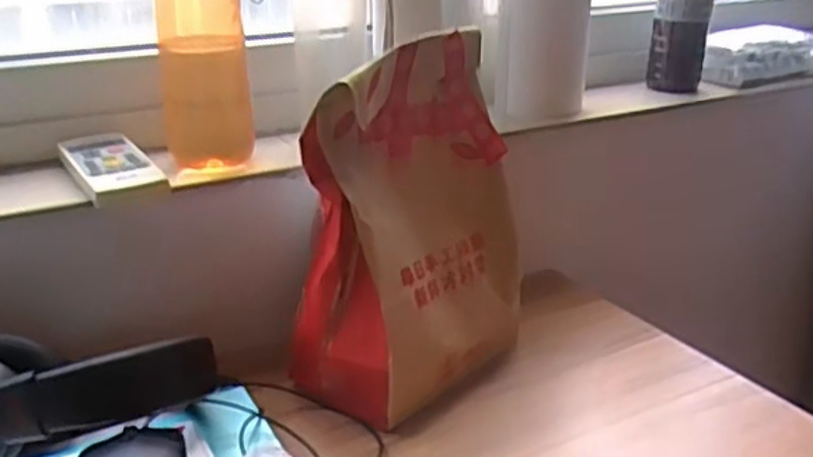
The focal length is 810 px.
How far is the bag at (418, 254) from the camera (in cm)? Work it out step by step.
Edge pixels: (411, 42), (393, 428)
Actual size ≈ 30.6 cm
Apparent size = √((411 − 393)² + (428 − 42)²) = 386 px
Depth = focal length × actual size / apparent size = 810 × 30.6 / 386 = 64.2 cm
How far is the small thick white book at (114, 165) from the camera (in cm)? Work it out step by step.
Edge pixels: (57, 145), (170, 190)
Actual size ≈ 9.6 cm
Apparent size = √((170 − 57)² + (190 − 145)²) = 122 px
Depth = focal length × actual size / apparent size = 810 × 9.6 / 122 = 63.7 cm
